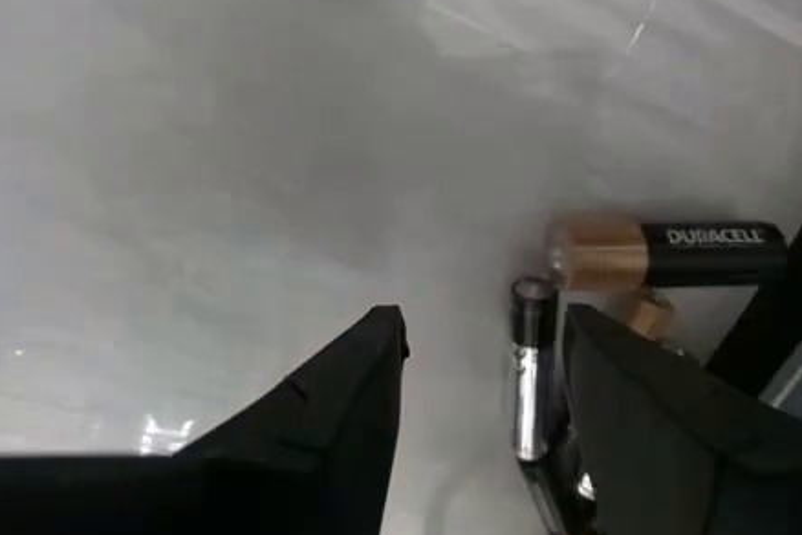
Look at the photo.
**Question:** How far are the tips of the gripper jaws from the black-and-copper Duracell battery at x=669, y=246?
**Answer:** I estimate 4.6 cm.

